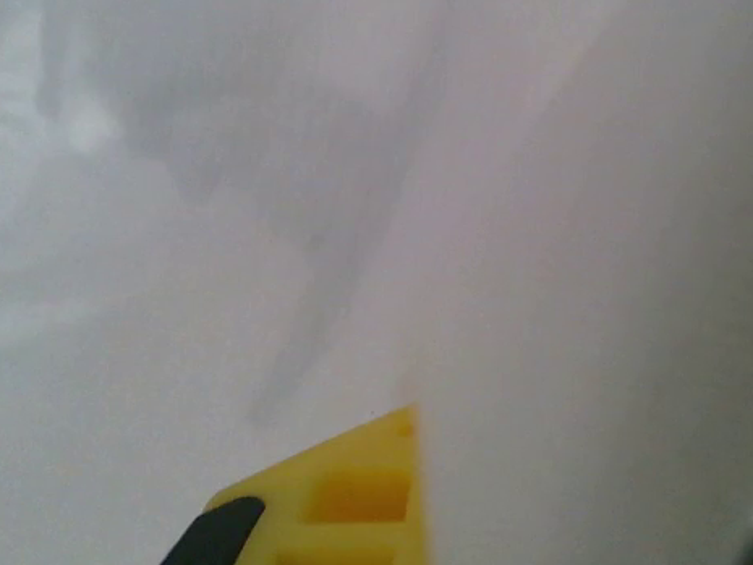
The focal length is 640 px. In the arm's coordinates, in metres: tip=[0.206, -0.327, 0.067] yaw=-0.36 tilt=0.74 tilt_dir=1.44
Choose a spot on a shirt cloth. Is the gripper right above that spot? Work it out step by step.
Shirt cloth: pixel (475, 127)
Spot straight below the gripper: (513, 408)
Gap right in the image: about -0.007 m
Gap up in the image: about 0.064 m
Image right, in the arm's axes = (cos(yaw), sin(yaw)) = (cos(-0.36), sin(-0.36)) = (0.936, -0.352)
Image up, in the arm's axes = (-sin(yaw), cos(yaw)) = (0.352, 0.936)
Move = gap right * image right + gap up * image up = -0.007 * (0.936, -0.352) + 0.064 * (0.352, 0.936) = (0.016, 0.062) m
New position = tip + move = (0.206, -0.327) + (0.016, 0.062) = (0.222, -0.265) m
Distance to move = sqrt(0.016^2 + 0.062^2) = 0.064 m
Lined up (within 0.02 m)? 0.064 >= 0.02, so no
